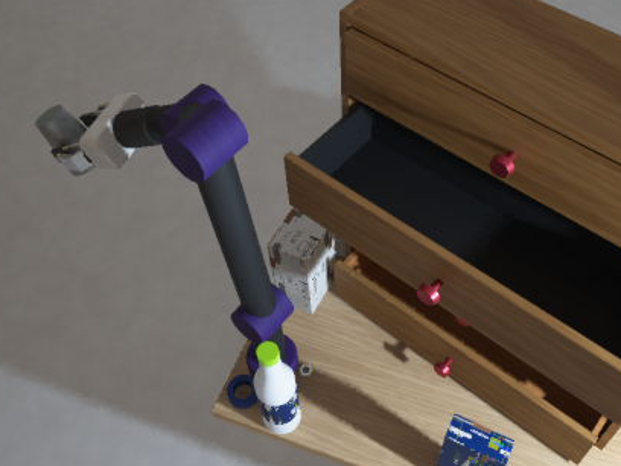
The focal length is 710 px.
Q1. Say the depth of the box at (302, 259).
A1. 111.5 centimeters, roughly.

Q2. From the spot at (127, 198), how far is the box at (302, 259)?
A2. Somewhere around 169.6 centimeters.

Q3. Compute the depth of the bottle at (276, 390) in camera coordinates.
A3. Roughly 100.8 centimeters from the viewpoint.

Q4. Distance of the spot at (302, 287) from the lens?
A4. About 118.7 centimeters.

Q5. how about the spot at (585, 212), is it farther than 130 centimeters from the camera
A5. Nope.

Q6. Give me the range from the camera to the spot at (127, 198).
A6. 266.4 centimeters or so.

Q7. How long would a straight line from the bottle at (276, 390) to the spot at (209, 96) be?
A7. Somewhere around 41.8 centimeters.

